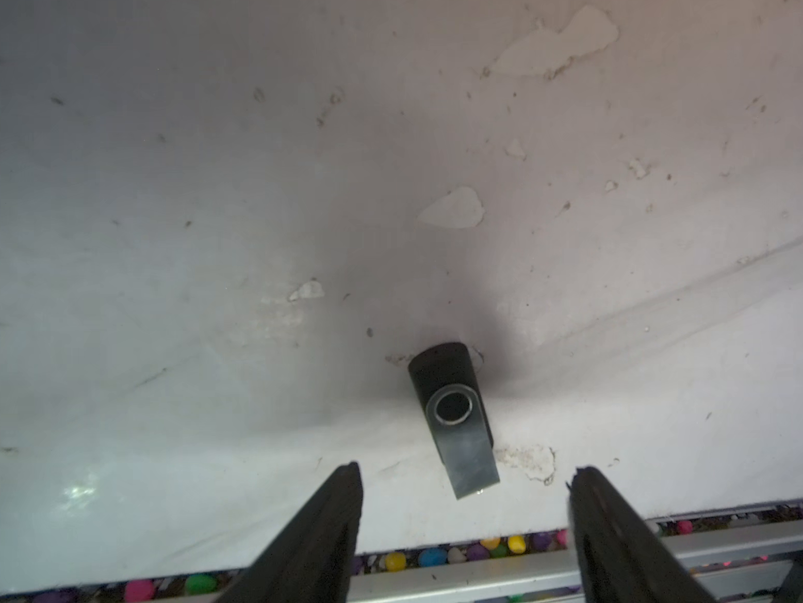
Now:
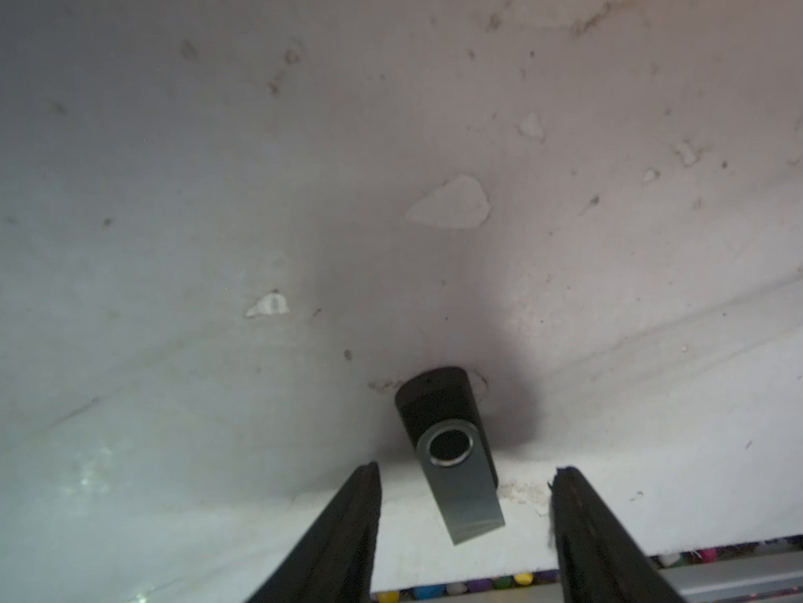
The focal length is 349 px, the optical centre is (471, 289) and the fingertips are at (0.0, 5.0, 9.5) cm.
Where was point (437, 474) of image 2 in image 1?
[442, 433]
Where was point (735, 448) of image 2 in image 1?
[697, 418]
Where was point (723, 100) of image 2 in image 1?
[664, 127]
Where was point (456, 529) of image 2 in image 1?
[459, 484]
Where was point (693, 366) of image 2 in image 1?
[655, 344]
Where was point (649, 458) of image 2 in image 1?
[623, 427]
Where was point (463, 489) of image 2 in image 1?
[464, 447]
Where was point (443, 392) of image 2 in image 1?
[447, 361]
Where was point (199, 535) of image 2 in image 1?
[239, 490]
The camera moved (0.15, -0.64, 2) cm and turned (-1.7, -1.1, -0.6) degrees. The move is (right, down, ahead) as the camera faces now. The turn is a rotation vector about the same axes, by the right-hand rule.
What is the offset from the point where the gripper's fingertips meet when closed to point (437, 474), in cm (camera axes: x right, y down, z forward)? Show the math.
Same point in image 1: (442, 433)
Lens distortion: small
With the camera's turn undone = (442, 433) rotated by (1.7, 1.1, 0.6) degrees = (448, 421)
Disparity in y = 421 − 474 = -53 px
Pixels from centre = 421 − 289 = 132 px
Depth = (focal length × move down − pixels from centre × move ahead) / disparity = (349 × (-0.64) − 132 × 2) / (-53) = (-223.36 − 264) / (-53) = -487.36 / (-53) = 9.2 cm
Right of the camera ≈ -0.9 cm
Down from the camera ≈ 4.6 cm
From the fingertips = (right, down, depth) − fingertips = (-0.9, 4.6, 9.2) − (0.0, 5.0, 9.5) = (-0.9, -0.4, -0.3) cm
Between the fingers? yes
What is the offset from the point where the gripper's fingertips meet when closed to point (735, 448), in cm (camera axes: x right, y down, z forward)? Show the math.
Same point in image 1: (697, 418)
Lens distortion: small
With the camera's turn undone = (697, 418) rotated by (1.7, 1.1, 0.6) degrees = (703, 410)
Disparity in y = 410 − 448 = -38 px
Pixels from centre = 410 − 289 = 121 px
Depth = (focal length × move down − pixels from centre × move ahead) / disparity = (349 × (-0.64) − 121 × 2) / (-38) = (-223.36 − 242) / (-38) = -465.36 / (-38) = 12.2 cm
Right of the camera ≈ 9.3 cm
Down from the camera ≈ 5.2 cm
From the fingertips = (right, down, depth) − fingertips = (9.3, 5.2, 12.2) − (0.0, 5.0, 9.5) = (9.3, 0.2, 2.7) cm
Between the fingers? no
